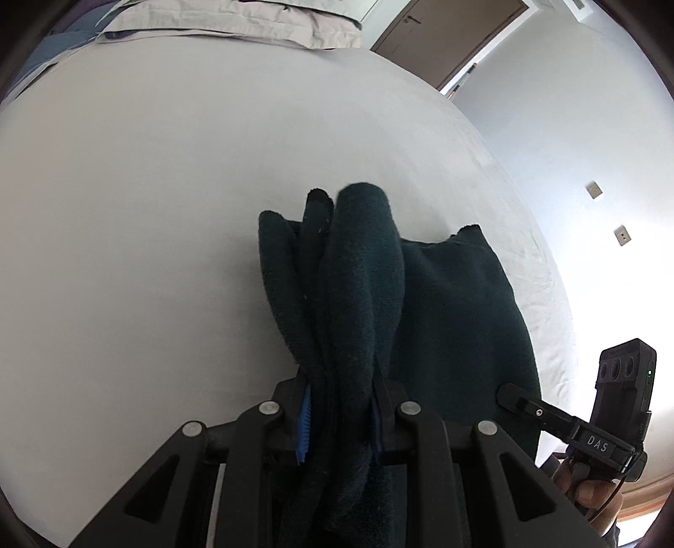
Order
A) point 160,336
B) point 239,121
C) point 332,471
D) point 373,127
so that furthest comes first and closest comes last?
point 373,127, point 239,121, point 160,336, point 332,471

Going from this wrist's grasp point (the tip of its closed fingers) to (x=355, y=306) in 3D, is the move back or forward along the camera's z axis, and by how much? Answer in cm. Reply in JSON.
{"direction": "back", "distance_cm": 3.0}

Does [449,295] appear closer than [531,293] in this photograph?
Yes

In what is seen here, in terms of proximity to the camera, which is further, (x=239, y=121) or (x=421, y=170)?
(x=421, y=170)

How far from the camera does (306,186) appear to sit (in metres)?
0.208

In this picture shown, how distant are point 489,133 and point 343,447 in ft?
7.758

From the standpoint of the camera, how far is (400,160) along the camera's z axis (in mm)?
319

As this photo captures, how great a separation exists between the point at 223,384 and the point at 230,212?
0.368 ft

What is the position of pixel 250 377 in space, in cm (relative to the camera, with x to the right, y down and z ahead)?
(-4.6, 4.7, 12.6)

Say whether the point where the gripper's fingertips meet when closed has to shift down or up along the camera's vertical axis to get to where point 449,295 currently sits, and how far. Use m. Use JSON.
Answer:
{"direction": "up", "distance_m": 0.030}

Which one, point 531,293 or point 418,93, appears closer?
point 531,293

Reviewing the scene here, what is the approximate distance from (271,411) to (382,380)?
0.042 m

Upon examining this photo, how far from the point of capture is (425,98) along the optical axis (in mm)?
687

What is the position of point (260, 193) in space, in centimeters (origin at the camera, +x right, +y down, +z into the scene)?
(-5.8, -7.2, 18.1)

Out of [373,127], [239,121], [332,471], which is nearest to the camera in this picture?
[332,471]

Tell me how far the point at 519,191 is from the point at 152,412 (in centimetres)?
104.0

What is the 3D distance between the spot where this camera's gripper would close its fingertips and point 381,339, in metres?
0.027

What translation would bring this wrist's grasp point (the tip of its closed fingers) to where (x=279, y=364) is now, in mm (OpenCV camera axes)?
(-32, 7, 6)

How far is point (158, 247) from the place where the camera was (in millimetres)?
127

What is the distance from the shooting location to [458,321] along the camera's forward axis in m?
0.157

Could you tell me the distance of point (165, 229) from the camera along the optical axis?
0.437 ft

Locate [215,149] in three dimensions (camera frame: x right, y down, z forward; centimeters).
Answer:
(-10.4, -11.9, 17.9)

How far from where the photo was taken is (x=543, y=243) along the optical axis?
22.62 inches

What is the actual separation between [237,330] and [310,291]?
0.170ft

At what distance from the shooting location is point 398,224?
24.7cm

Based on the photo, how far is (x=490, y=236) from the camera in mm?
365

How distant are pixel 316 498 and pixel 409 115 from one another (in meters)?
0.627
